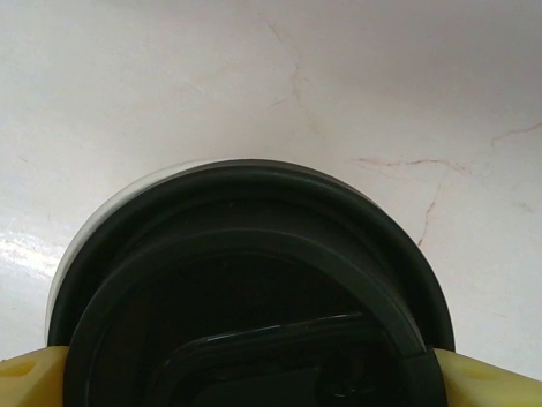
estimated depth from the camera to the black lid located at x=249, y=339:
0.081 m
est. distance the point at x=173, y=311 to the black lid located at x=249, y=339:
0.015 m
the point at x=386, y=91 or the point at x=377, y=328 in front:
the point at x=377, y=328
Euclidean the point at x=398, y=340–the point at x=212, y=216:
0.040 m
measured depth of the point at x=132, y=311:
0.080 m
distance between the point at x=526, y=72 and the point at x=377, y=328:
0.153 m
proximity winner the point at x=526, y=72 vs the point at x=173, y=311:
the point at x=173, y=311
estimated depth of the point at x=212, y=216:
0.085 m
